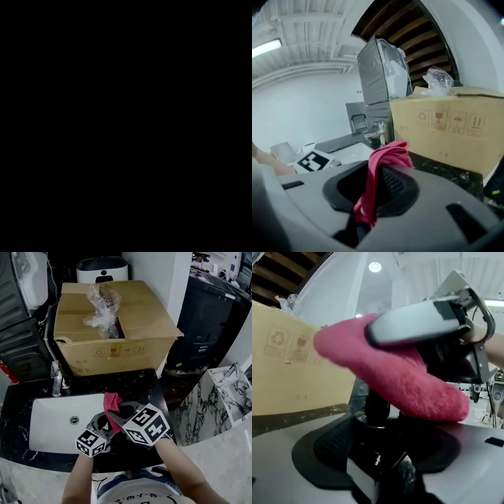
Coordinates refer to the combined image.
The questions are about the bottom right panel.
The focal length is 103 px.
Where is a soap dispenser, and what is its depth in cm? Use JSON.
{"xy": [376, 407], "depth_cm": 6.8}
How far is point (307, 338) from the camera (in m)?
0.251
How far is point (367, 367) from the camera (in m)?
0.086
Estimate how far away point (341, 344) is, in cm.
8.9
